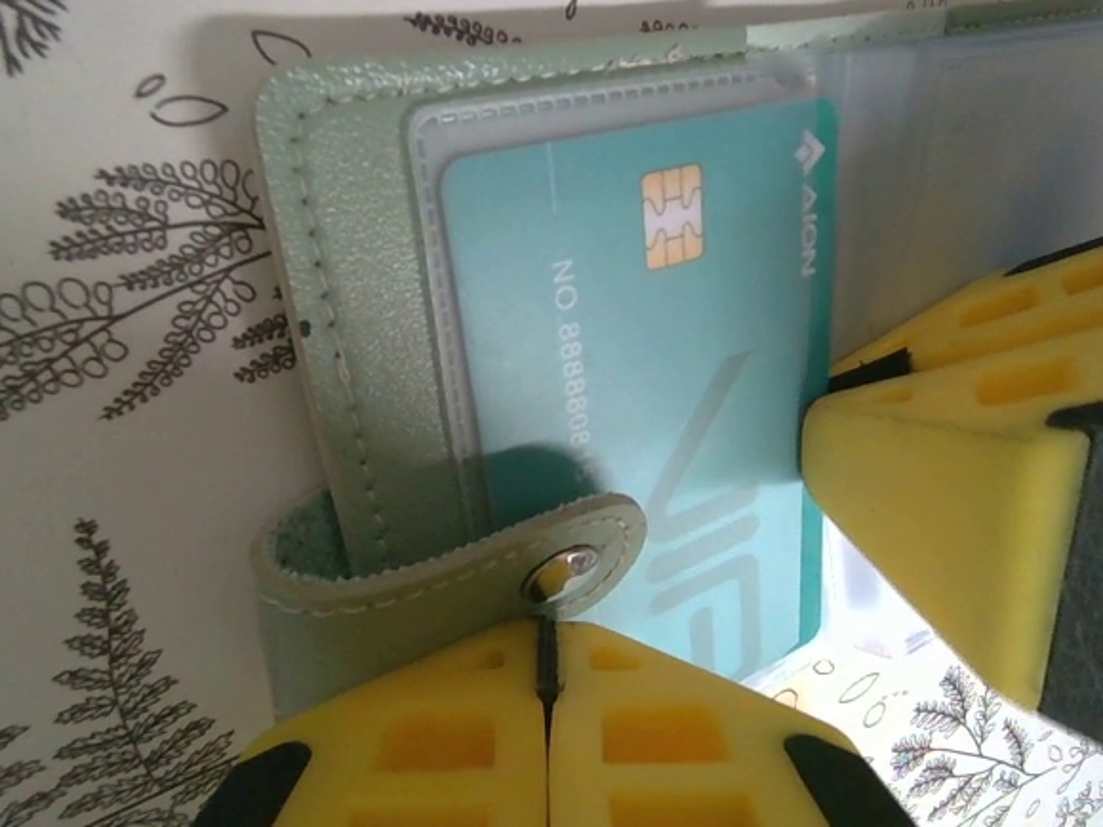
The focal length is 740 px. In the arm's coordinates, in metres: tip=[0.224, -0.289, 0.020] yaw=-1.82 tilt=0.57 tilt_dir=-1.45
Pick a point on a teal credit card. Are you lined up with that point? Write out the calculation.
Teal credit card: at (642, 271)
Spot straight below the gripper: (519, 630)
Error right in the picture ≈ 0.014 m
Error up in the picture ≈ 0.048 m
Picture right, in the arm's axes = (cos(yaw), sin(yaw)) = (cos(-1.82), sin(-1.82)) = (-0.247, -0.969)
Picture up, in the arm's axes = (-sin(yaw), cos(yaw)) = (0.969, -0.247)
Move = error right × picture right + error up × picture up = 0.014 × (-0.247, -0.969) + 0.048 × (0.969, -0.247) = (0.043, -0.025) m
Goal = tip + move = (0.224, -0.289) + (0.043, -0.025) = (0.267, -0.314) m
Distance to move = √(0.043² + (-0.025)²) = 0.050 m
Lined up (within 0.02 m)? 0.050 ≥ 0.02, so no
